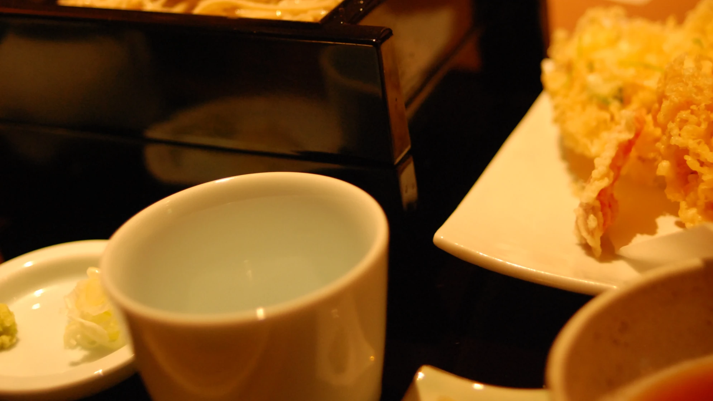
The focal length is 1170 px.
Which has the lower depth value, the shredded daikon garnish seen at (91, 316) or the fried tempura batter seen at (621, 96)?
The shredded daikon garnish.
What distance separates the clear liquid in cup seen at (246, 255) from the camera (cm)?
35.1 centimetres.
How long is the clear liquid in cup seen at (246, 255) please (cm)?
7.4 centimetres.
